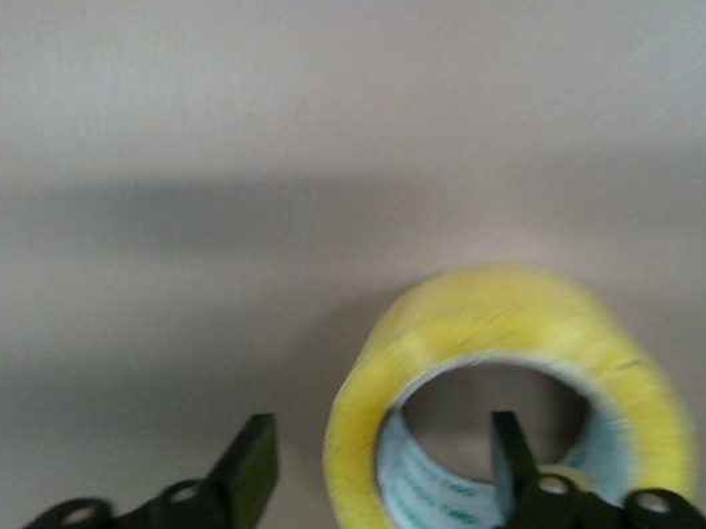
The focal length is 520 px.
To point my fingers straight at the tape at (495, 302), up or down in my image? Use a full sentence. In the gripper's camera frame, the direction toward the tape at (495, 302) is up.
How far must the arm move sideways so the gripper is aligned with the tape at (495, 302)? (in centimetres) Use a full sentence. For the fingers to line up with the tape at (495, 302), the hand should shift 3.3 centimeters right.
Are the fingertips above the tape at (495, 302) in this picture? No.
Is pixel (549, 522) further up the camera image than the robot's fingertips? No.
